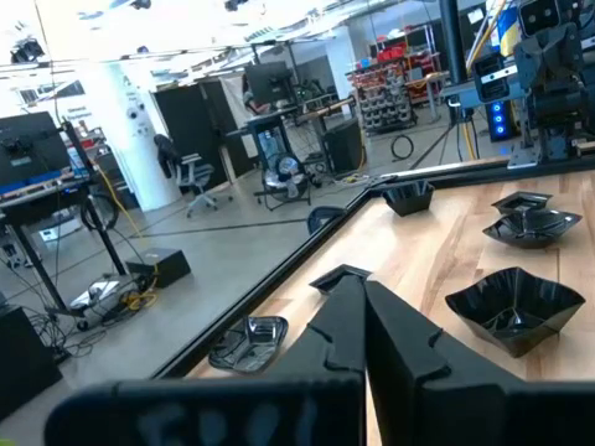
- Tell me how far into the scene the spot at (46, 72) sits, measured from the camera. Give it in metres.
= 4.48
- how far away is the spot at (283, 47) from the camera in this shot
Give it in metres.
= 5.09
- The spot at (563, 274) vs the spot at (258, 206): is the first one farther from the camera? Answer yes or no.
= no
- Distance of the spot at (130, 400) from the lens, in metres?
= 0.04
- Say which is more distant from the camera: the spot at (30, 131) or the spot at (585, 337).
= spot at (30, 131)
- how far away is the spot at (258, 206) from the spot at (46, 72)
Give it in metres.
= 2.64
